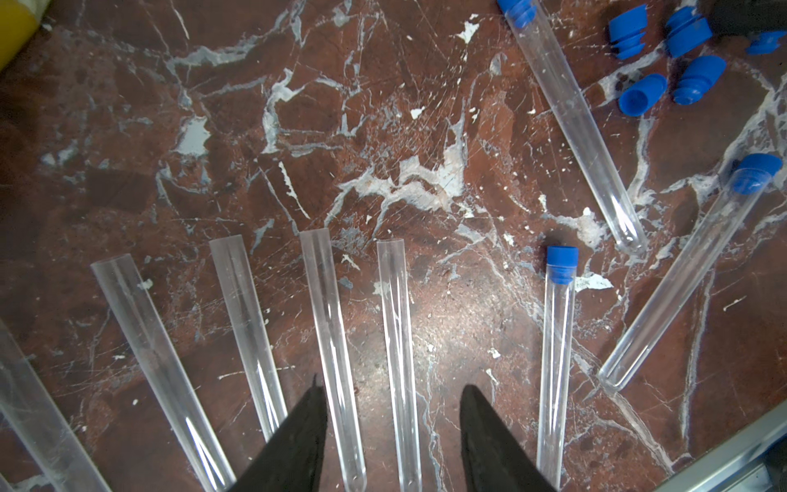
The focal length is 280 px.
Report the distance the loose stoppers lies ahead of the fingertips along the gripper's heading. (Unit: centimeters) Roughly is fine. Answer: 11
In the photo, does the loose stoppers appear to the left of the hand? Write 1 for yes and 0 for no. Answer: 0
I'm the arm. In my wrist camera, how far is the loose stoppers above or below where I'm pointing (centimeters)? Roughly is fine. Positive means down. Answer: -9
